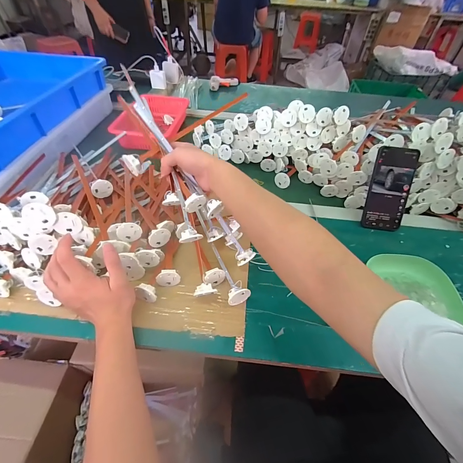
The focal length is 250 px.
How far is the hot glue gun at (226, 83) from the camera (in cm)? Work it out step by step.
Edge pixels: (209, 83), (238, 83)
Real size parallel to the image plane: about 12.1 cm
Size in the image = 238 - 209 = 29 px
Distance = focal length * real size / size in the image = 250 * 12.1 / 29 = 104.3 cm
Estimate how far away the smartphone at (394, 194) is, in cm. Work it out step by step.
Edge pixels: (400, 147), (379, 230)
Real size parallel to the image plane: about 17.7 cm
Size in the image = sqrt((400 - 379)^2 + (230 - 147)^2) = 86 px
Distance = focal length * real size / size in the image = 250 * 17.7 / 86 = 51.5 cm
